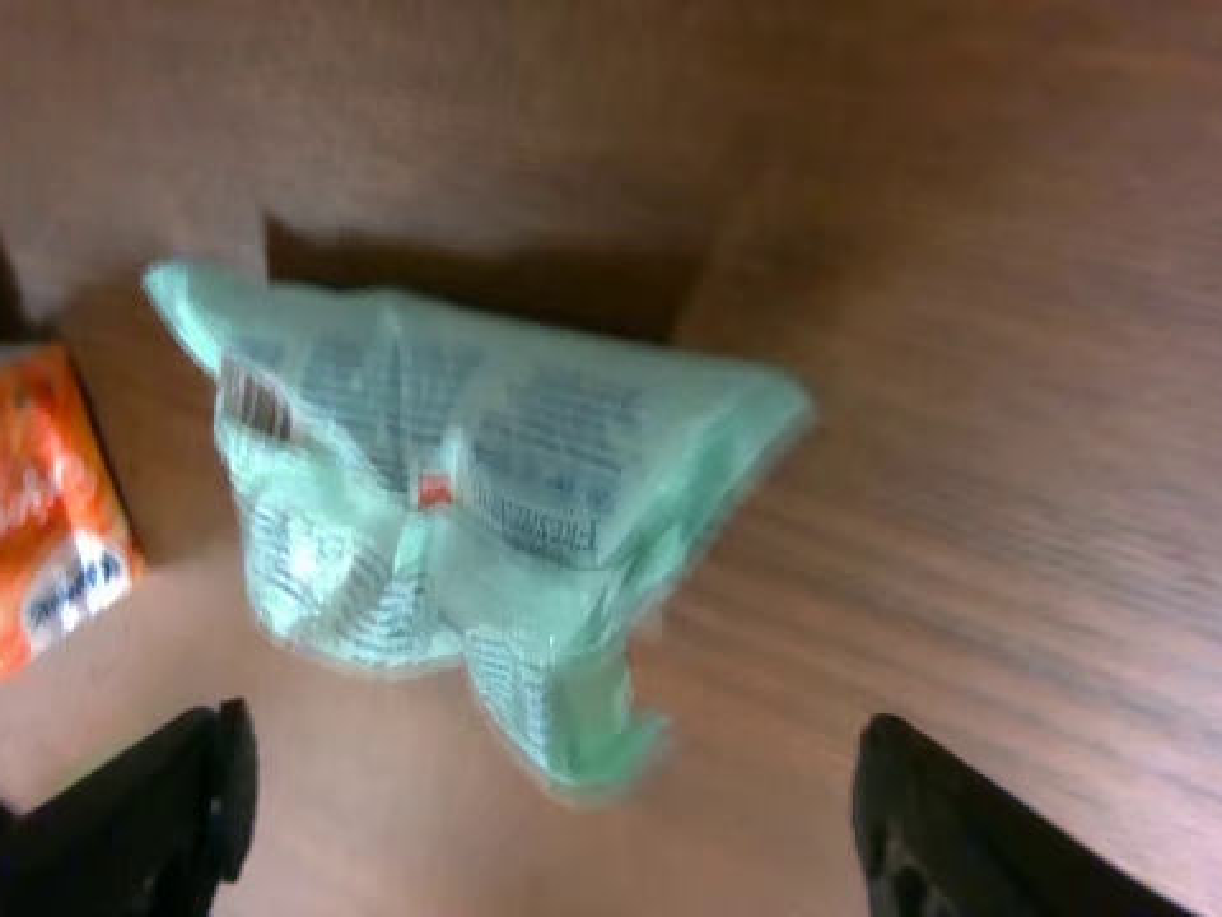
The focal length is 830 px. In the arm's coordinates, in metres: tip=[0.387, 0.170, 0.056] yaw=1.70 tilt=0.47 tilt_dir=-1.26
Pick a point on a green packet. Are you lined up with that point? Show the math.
Green packet: at (492, 467)
Going straight down, the gripper lands at: (613, 630)
Gap right in the image ≈ -0.021 m
Gap up in the image ≈ 0.018 m
Image right, in the arm's axes = (cos(yaw), sin(yaw)) = (cos(1.70), sin(1.70)) = (-0.129, 0.992)
Image up, in the arm's axes = (-sin(yaw), cos(yaw)) = (-0.992, -0.129)
Move = gap right · image right + gap up · image up = -0.021 · (-0.129, 0.992) + 0.018 · (-0.992, -0.129) = (-0.015, -0.023) m
New position = tip + move = (0.387, 0.170) + (-0.015, -0.023) = (0.372, 0.147) m
Distance to move = √((-0.015)² + (-0.023)²) = 0.027 m
Lined up (within 0.02 m)? 0.027 ≥ 0.02, so no
